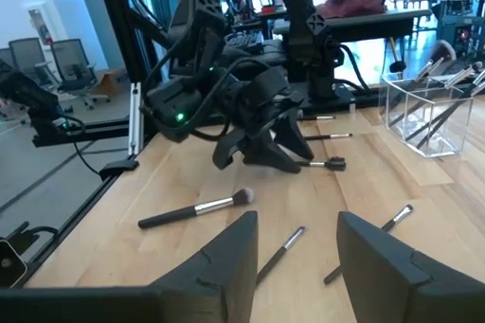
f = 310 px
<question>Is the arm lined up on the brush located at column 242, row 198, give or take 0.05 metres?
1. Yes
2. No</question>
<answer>2.</answer>
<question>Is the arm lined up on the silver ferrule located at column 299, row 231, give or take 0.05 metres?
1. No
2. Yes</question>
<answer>1.</answer>
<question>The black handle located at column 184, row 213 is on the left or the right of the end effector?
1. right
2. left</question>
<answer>2.</answer>
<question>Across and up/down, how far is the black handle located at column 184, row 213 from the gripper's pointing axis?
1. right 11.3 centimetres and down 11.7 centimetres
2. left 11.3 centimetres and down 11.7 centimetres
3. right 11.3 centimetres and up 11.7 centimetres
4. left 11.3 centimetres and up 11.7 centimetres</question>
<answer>2.</answer>
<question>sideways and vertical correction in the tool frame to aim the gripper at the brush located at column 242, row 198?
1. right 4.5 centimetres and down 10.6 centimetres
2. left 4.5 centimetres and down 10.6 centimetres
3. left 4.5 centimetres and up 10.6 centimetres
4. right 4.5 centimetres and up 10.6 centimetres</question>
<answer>2.</answer>
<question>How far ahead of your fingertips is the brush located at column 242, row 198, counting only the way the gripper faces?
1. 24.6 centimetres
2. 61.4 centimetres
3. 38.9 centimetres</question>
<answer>1.</answer>
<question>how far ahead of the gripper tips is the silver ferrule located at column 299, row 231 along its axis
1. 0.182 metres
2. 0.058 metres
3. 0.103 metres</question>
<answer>1.</answer>
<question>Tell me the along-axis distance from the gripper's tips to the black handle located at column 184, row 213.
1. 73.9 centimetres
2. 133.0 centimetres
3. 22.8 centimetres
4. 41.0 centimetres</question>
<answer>3.</answer>
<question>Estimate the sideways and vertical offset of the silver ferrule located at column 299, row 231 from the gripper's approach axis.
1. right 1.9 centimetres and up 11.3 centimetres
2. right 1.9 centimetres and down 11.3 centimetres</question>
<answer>2.</answer>
